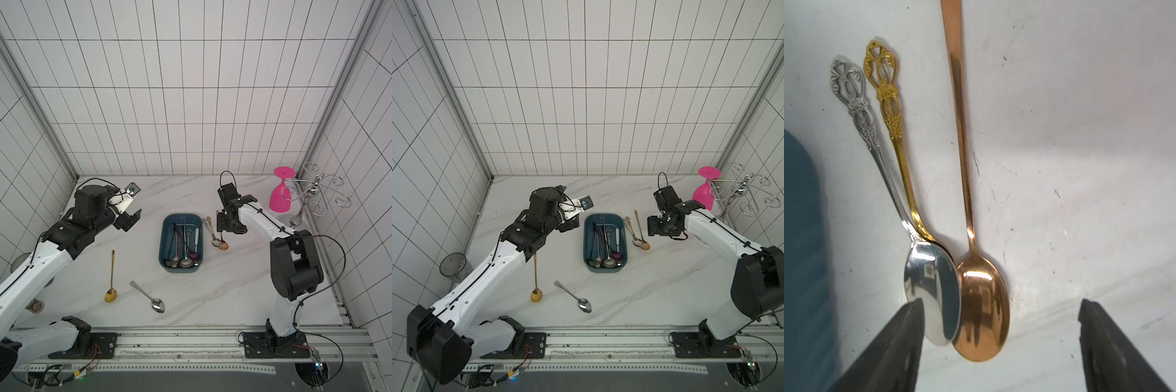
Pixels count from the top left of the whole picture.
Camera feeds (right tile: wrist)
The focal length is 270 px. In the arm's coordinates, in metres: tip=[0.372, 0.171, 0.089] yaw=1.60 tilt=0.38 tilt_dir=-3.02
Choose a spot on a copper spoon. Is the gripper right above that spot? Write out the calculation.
Copper spoon: pixel (958, 111)
Where the gripper would land: (1006, 239)
Error right in the picture ≈ -0.029 m
Error up in the picture ≈ 0.073 m
Picture right, in the arm's axes = (cos(yaw), sin(yaw)) = (cos(1.60), sin(1.60)) = (-0.029, 1.000)
Picture up, in the arm's axes = (-sin(yaw), cos(yaw)) = (-1.000, -0.029)
Move = error right × picture right + error up × picture up = -0.029 × (-0.029, 1.000) + 0.073 × (-1.000, -0.029) = (-0.072, -0.031) m
Target = tip + move = (0.372, 0.171) + (-0.072, -0.031) = (0.300, 0.140) m
Distance to move = √((-0.072)² + (-0.031)²) = 0.078 m
Lined up (within 0.02 m)? 0.078 ≥ 0.02, so no
